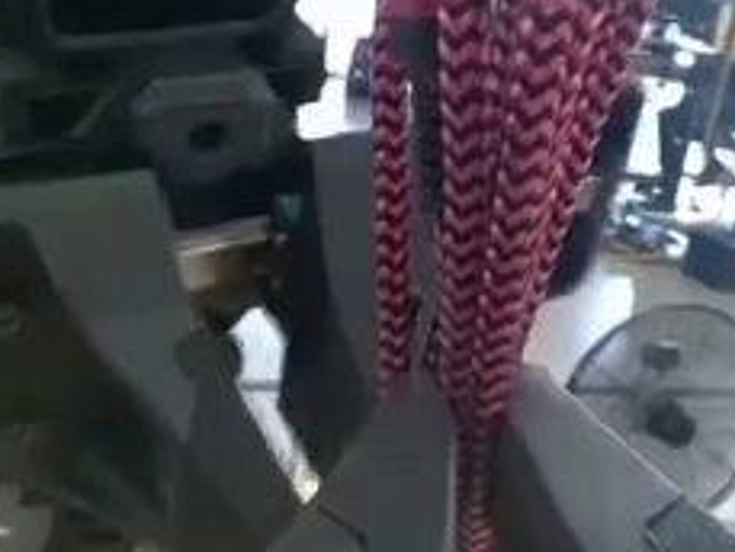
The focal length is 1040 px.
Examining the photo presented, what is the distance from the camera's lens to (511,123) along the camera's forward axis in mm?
89

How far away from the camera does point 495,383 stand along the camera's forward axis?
96 millimetres

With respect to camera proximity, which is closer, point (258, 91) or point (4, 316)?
point (4, 316)

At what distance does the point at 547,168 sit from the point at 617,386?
2478mm

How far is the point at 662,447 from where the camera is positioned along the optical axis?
247.3cm

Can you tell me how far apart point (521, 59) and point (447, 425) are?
32mm

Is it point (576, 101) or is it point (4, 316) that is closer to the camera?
point (576, 101)

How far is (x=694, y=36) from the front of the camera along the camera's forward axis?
475.4 cm

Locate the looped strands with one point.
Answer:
[466, 377]

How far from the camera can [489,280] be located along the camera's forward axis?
94 millimetres

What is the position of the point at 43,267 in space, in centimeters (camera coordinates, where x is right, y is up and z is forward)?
(-4.6, 0.1, 14.9)

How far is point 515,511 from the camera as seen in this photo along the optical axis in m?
0.083

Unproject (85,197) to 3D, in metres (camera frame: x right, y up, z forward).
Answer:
(-0.042, 0.012, 0.154)

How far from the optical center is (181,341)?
15.0cm

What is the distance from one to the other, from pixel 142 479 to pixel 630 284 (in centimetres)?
447.5

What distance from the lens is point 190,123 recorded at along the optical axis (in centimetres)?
17.7

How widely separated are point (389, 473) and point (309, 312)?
9.6 cm

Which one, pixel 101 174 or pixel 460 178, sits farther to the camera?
pixel 101 174
